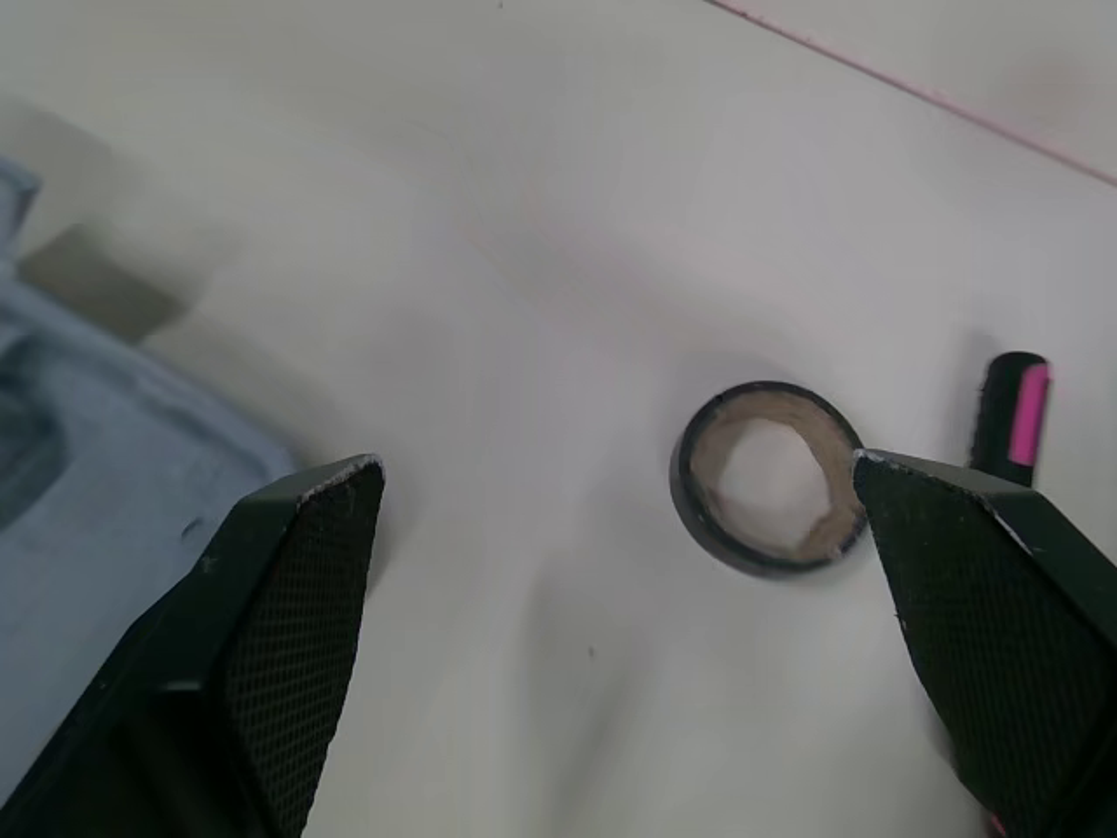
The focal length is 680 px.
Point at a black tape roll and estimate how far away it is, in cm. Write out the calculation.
Position in the image: (781, 402)
Edges: (761, 381), (771, 575)
Apparent size = √((771 − 761)² + (575 − 381)²) = 194 px
Physical size ≈ 4.4 cm
Distance from the camera = focal length × physical size / apparent size = 680 × 4.4 / 194 = 15.4 cm
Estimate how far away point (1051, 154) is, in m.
0.188
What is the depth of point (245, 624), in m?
0.060
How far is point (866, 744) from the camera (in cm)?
12.5
